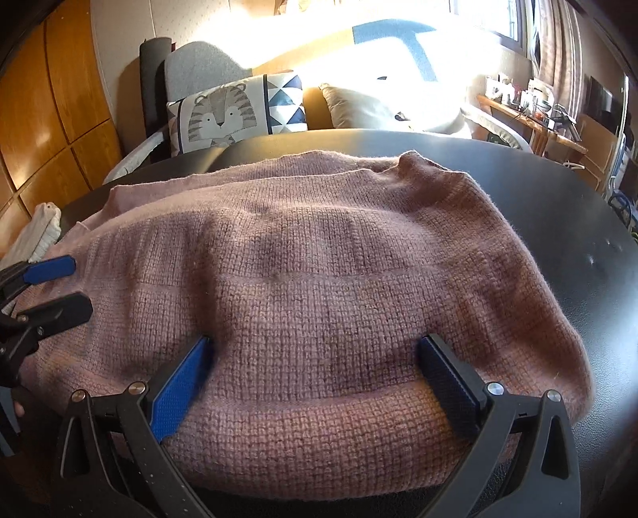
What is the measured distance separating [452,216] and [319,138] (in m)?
0.288

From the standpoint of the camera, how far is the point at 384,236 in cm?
13.3

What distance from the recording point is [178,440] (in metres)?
0.068

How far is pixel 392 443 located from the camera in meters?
0.068

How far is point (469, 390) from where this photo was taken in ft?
0.208

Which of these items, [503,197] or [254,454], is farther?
[503,197]

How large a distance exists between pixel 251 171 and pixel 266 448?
213mm

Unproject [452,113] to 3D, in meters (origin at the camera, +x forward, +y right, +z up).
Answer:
(0.652, 0.493, 0.552)

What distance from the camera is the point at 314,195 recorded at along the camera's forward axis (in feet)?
0.541

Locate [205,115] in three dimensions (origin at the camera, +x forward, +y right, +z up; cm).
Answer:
(67.4, -38.4, 52.9)

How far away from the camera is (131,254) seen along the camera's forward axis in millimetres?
135

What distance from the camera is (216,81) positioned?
26.96 inches

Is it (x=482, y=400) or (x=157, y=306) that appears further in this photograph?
(x=157, y=306)

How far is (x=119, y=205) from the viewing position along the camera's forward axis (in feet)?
0.688

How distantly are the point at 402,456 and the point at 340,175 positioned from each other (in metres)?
0.181

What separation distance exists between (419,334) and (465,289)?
0.036 meters

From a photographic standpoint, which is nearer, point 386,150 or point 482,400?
point 482,400

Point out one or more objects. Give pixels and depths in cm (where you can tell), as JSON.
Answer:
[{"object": "pink knit sweater", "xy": [319, 255], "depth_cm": 12.6}, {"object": "dark table", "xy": [578, 223]}, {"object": "pale folded cloth", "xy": [36, 235]}]
